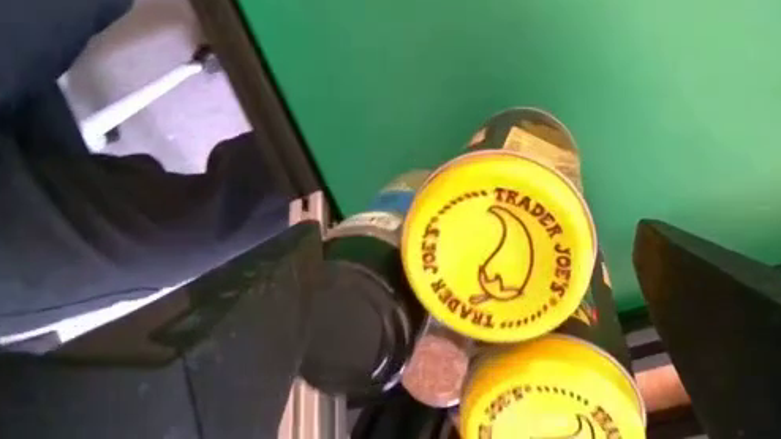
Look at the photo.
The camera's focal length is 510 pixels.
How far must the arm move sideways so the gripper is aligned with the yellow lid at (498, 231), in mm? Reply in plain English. The arm's lateral step to align the jaws with the yellow lid at (498, 231) is 5 mm right.
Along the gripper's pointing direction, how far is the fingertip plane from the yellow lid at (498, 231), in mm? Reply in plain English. The yellow lid at (498, 231) lies ahead of the gripper tips, along the gripper axis, by 18 mm.
